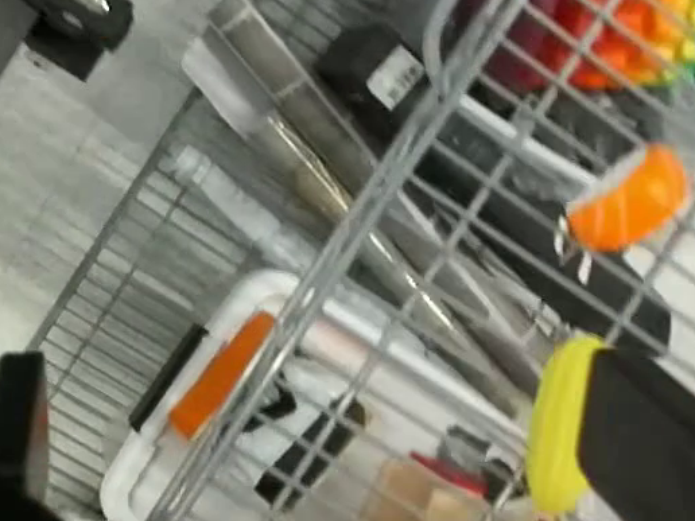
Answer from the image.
Operator: The spot at (195, 356) is how far from the camera? Use cm. Answer in a sentence.
Robot: It's 90.9 cm away.
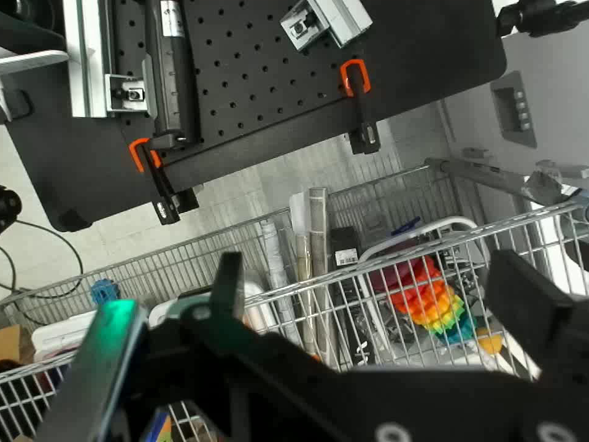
Operator: The spot at (233, 119) is how far from the camera? Use cm. Answer in a sentence.
Robot: It's 54.1 cm away.
